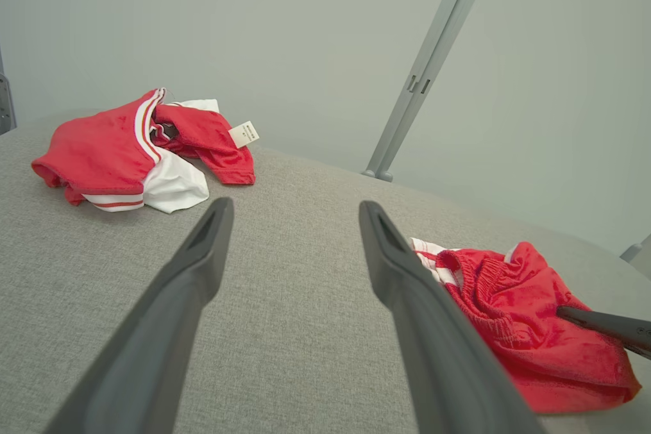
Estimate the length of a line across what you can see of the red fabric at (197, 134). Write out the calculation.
Actual size ≈ 13.3 cm
Opposite edges: (155, 110), (253, 167)
Size in pixels = √((253 - 155)² + (167 - 110)²) = 113 px
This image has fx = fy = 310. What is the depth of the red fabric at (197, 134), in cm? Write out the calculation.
Distance = focal length · actual size / size in pixels = 310 · 13.3 / 113 = 36.5 cm
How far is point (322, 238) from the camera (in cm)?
32.7
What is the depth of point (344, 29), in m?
0.653
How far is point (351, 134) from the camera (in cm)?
77.6
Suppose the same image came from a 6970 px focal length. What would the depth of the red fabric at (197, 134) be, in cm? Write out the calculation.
Distance = focal length · actual size / size in pixels = 6970 · 13.3 / 113 = 820.4 cm
